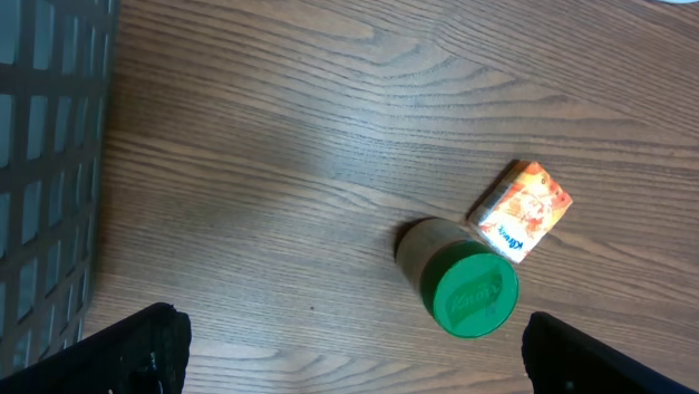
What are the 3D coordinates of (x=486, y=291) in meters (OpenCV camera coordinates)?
(0.095, 0.066, 0.250)

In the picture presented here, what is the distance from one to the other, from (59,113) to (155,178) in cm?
11.1

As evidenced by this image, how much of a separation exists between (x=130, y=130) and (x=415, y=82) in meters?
0.219

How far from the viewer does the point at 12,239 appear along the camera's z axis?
14.4 centimetres

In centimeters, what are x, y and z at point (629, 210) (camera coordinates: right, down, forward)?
(28.4, 1.4, 36.1)

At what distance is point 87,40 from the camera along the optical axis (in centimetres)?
18.3

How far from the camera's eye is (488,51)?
0.976 feet

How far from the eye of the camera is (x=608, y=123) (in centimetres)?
33.3

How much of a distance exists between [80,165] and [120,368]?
0.565 feet

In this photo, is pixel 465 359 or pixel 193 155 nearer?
pixel 193 155

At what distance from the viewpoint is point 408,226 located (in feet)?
1.051

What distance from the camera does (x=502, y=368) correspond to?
1.240 feet

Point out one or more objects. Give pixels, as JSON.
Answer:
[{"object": "wire basket", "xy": [45, 164]}]

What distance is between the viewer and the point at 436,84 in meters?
0.296

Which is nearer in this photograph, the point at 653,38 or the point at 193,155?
the point at 193,155

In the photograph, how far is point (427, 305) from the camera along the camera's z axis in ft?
0.840

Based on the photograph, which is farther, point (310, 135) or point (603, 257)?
point (603, 257)

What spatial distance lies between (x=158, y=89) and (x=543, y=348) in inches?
10.97
